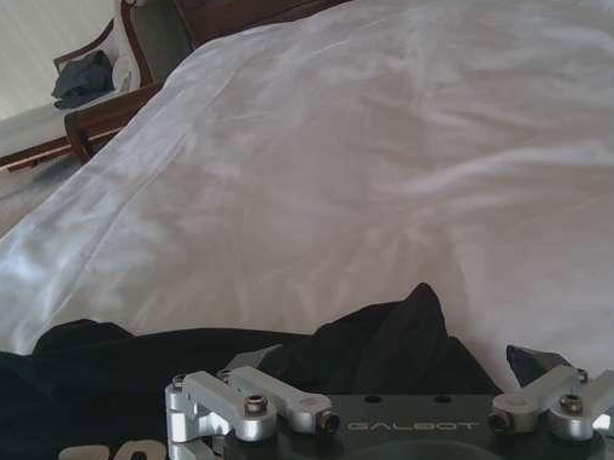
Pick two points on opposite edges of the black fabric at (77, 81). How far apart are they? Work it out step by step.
Physical size: about 41.9 cm
Edge pixels: (52, 93), (112, 66)
Apparent size = sqrt((112 - 52)^2 + (93 - 66)^2) = 66 px
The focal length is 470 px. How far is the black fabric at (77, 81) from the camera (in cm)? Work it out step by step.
Distance = focal length * physical size / apparent size = 470 * 41.9 / 66 = 298.4 cm
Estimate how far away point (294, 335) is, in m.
0.338
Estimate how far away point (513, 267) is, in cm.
33.7
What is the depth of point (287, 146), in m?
0.618
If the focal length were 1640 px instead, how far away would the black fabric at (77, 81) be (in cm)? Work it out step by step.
Distance = focal length * physical size / apparent size = 1640 * 41.9 / 66 = 1041.2 cm
